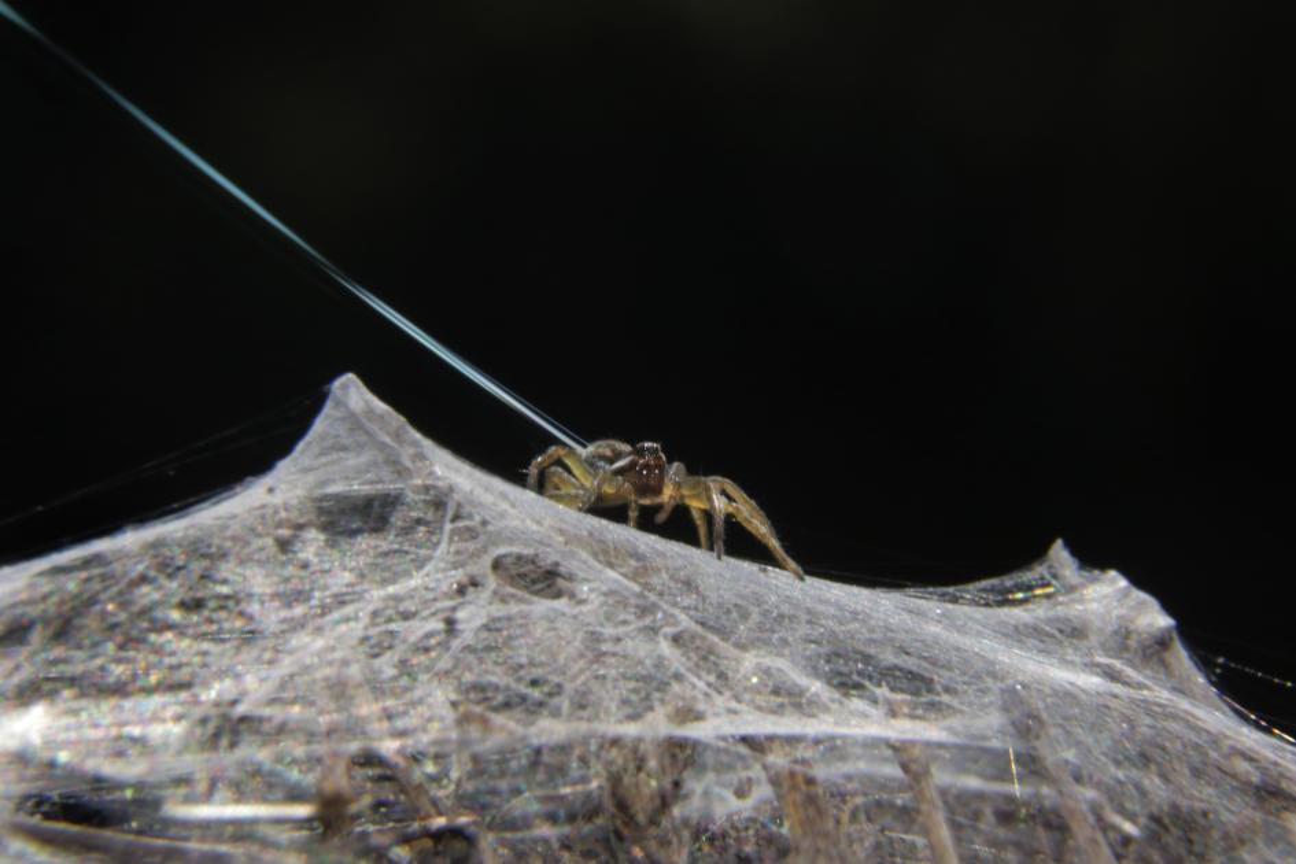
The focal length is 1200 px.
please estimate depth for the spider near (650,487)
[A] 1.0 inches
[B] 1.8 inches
[B] 1.8 inches
